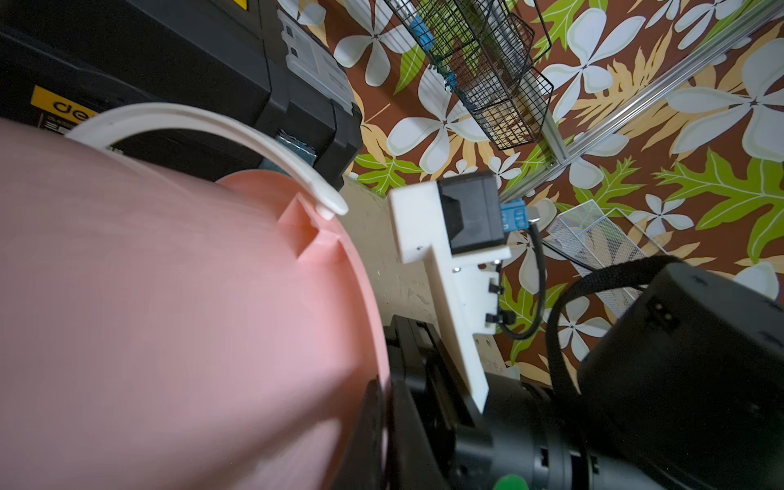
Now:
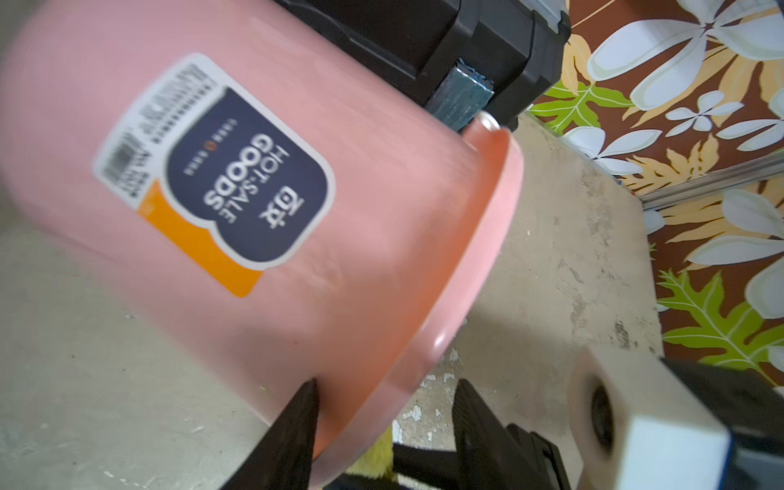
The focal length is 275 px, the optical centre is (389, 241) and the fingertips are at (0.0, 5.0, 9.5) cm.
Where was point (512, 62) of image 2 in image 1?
[324, 133]
